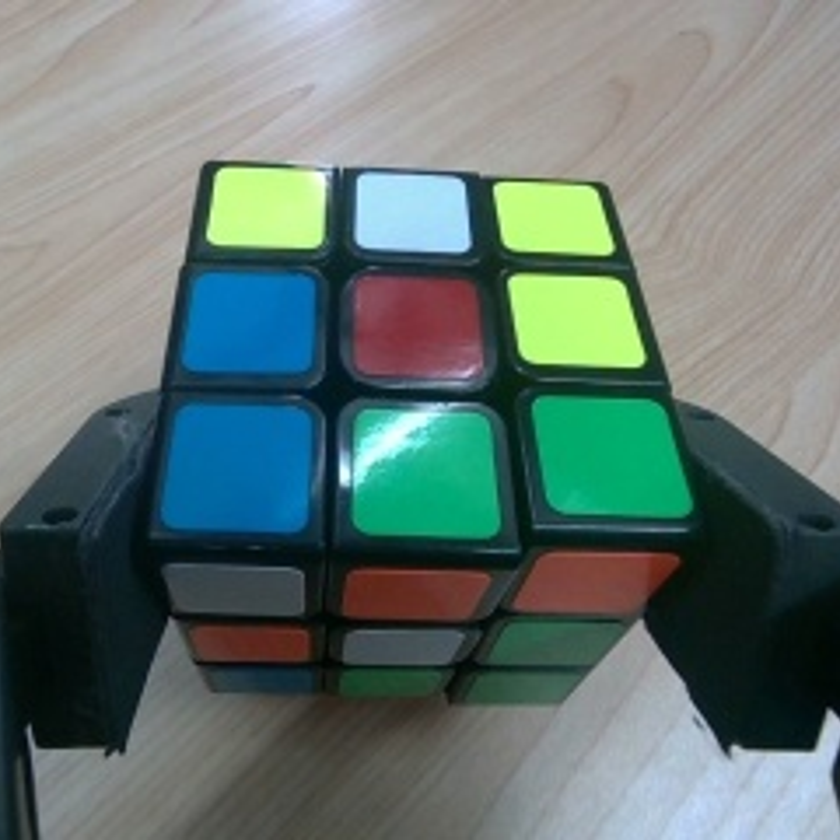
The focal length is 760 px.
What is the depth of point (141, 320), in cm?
17.7
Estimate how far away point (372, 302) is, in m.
0.090
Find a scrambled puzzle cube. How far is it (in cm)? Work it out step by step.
Location: (425, 523)
Edge pixels: (163, 423), (684, 448)
Apparent span = sqrt((684 - 163)^2 + (448 - 423)^2) = 522 px
True span ≈ 5.6 cm
Distance from the camera = focal length * true span / apparent span = 760 * 5.6 / 522 = 8.2 cm
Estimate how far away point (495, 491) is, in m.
0.078
